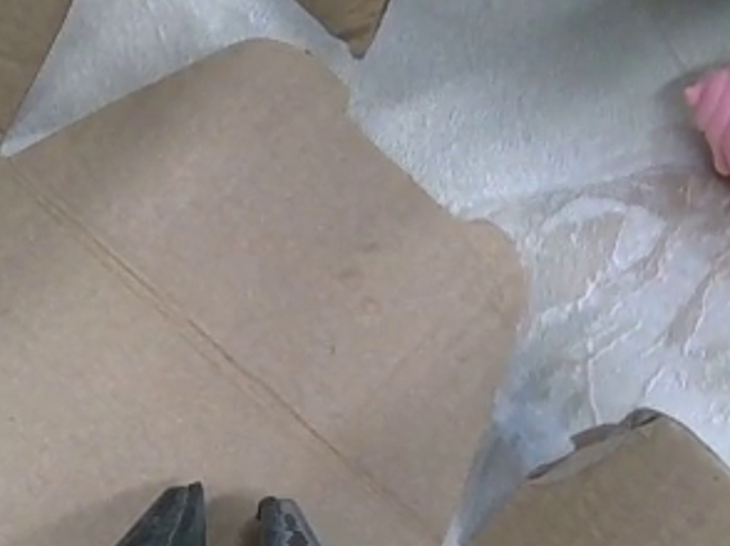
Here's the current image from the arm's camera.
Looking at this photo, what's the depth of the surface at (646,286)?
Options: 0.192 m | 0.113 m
0.192 m
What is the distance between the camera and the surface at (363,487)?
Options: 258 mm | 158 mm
158 mm
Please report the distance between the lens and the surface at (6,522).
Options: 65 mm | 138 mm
138 mm
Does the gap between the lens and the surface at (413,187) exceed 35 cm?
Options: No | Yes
No
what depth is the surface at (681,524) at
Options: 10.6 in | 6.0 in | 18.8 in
6.0 in
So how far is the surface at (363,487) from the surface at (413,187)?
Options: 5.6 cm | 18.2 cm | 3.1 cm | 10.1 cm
5.6 cm
